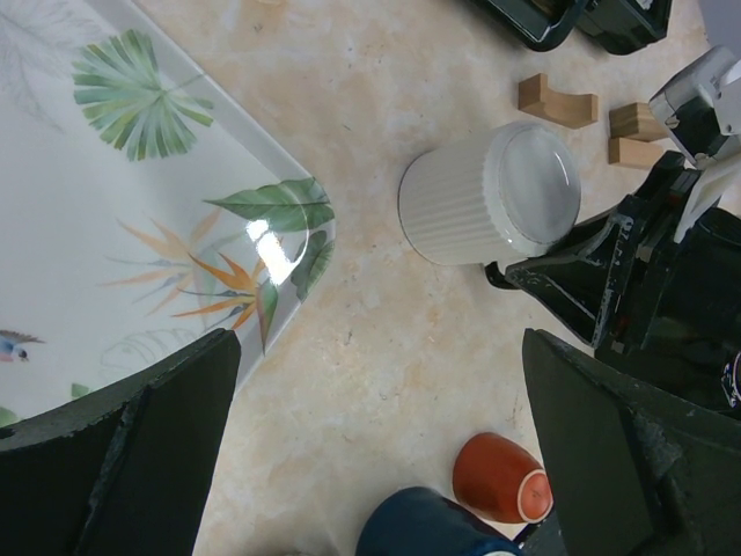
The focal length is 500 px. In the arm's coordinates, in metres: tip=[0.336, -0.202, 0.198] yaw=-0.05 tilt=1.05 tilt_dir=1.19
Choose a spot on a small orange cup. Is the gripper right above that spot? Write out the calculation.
Small orange cup: at (501, 487)
Where the gripper would land: (234, 334)
Error right in the image ≈ 0.186 m
Error up in the image ≈ -0.110 m
Image right, in the arm's axes = (cos(yaw), sin(yaw)) = (cos(-0.05), sin(-0.05)) = (0.999, -0.050)
Image up, in the arm's axes = (-sin(yaw), cos(yaw)) = (0.050, 0.999)
Move = error right · image right + error up · image up = 0.186 · (0.999, -0.050) + (-0.110) · (0.050, 0.999) = (0.180, -0.119) m
New position = tip + move = (0.336, -0.202) + (0.180, -0.119) = (0.516, -0.321) m
Length of the move = √(0.180² + (-0.119)²) = 0.216 m
Lined up (within 0.02 m)? 0.216 ≥ 0.02, so no
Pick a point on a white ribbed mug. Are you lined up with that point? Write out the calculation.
White ribbed mug: at (491, 190)
Where the gripper would land: (234, 334)
Error right in the image ≈ 0.128 m
Error up in the image ≈ 0.086 m
Image right, in the arm's axes = (cos(yaw), sin(yaw)) = (cos(-0.05), sin(-0.05)) = (0.999, -0.050)
Image up, in the arm's axes = (-sin(yaw), cos(yaw)) = (0.050, 0.999)
Move = error right · image right + error up · image up = 0.128 · (0.999, -0.050) + 0.086 · (0.050, 0.999) = (0.132, 0.080) m
New position = tip + move = (0.336, -0.202) + (0.132, 0.080) = (0.468, -0.122) m
Length of the move = √(0.132² + 0.080²) = 0.154 m
Lined up (within 0.02 m)? 0.154 ≥ 0.02, so no
